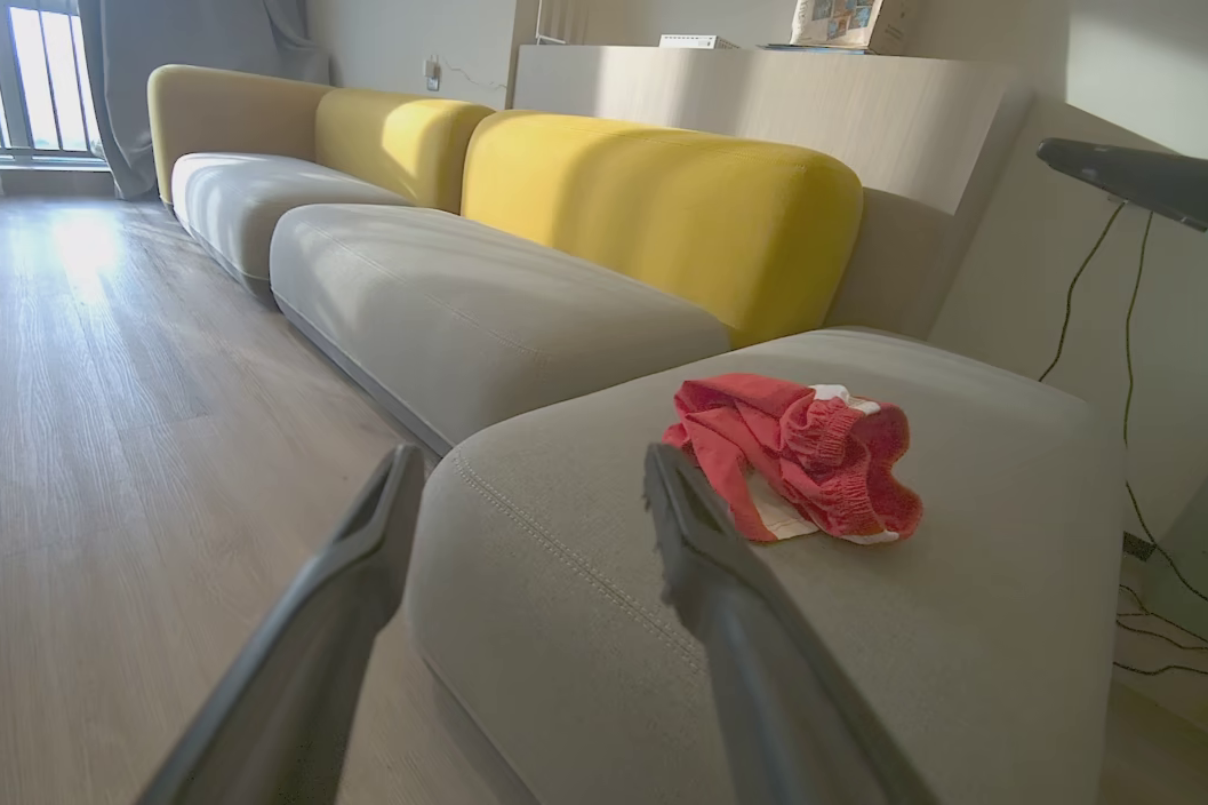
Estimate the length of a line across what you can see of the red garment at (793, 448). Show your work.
Actual span ≈ 12.6 cm
Opposite edges: (791, 536), (795, 383)
Span in pixels = √((795 - 791)² + (536 - 383)²) = 153 px
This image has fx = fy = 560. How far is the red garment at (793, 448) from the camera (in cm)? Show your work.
Distance from the camera = focal length · actual span / span in pixels = 560 · 12.6 / 153 = 46.1 cm
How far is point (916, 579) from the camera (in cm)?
41.7
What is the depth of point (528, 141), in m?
1.567
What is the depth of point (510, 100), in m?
2.044
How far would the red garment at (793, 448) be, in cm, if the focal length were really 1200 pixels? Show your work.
Distance from the camera = focal length · actual span / span in pixels = 1200 · 12.6 / 153 = 98.8 cm
